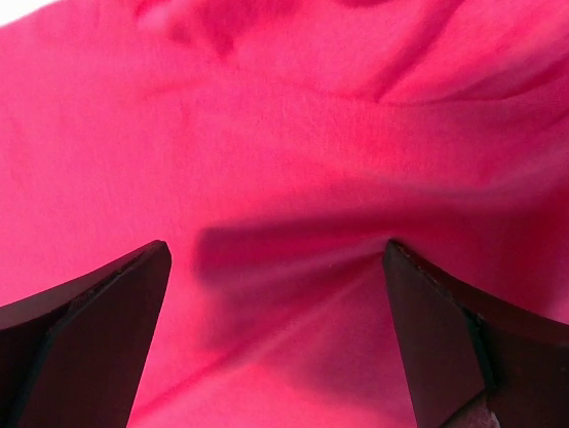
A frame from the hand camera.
camera range to the surface at (348, 100) ... 13 centimeters.
estimated depth of the surface at (84, 389) ... 9 centimeters.
closer one (the surface at (450, 305), the surface at (330, 198)) ... The surface at (450, 305).
the surface at (493, 73) vs the surface at (84, 64) closest ... The surface at (493, 73).
depth reading for the surface at (373, 372) ... 16 centimeters.
distance the surface at (84, 389) to the surface at (373, 372) ... 11 centimeters.
